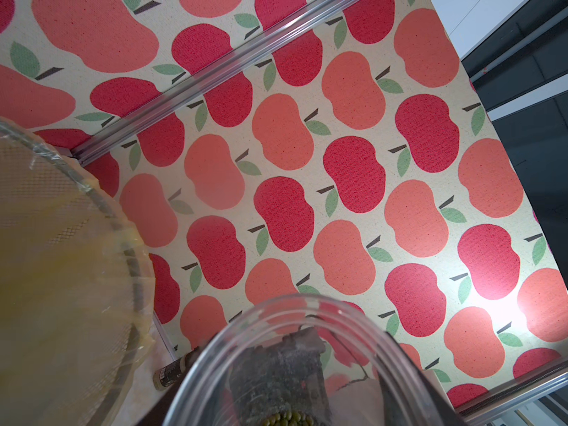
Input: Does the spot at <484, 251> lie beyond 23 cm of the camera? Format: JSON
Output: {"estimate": true}
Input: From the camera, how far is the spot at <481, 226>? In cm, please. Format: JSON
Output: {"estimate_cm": 56.0}
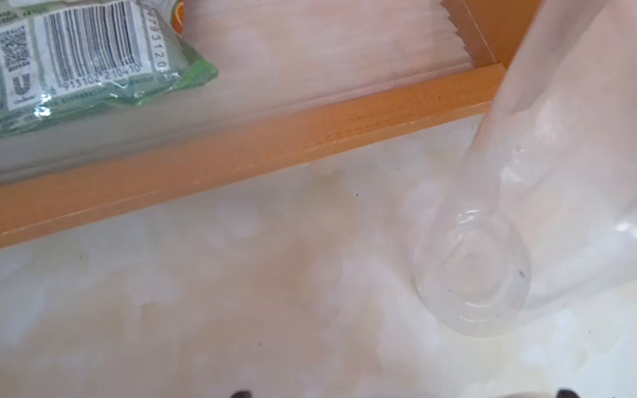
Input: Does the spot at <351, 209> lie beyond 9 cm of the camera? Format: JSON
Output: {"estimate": true}
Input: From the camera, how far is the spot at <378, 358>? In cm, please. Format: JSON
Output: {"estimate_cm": 19.1}
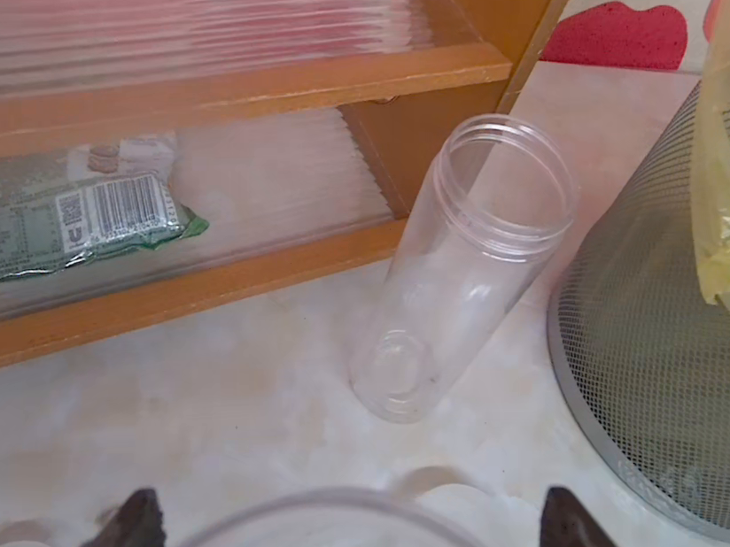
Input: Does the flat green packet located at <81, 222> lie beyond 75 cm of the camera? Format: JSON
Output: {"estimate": false}
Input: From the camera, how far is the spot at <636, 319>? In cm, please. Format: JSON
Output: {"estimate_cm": 31.2}
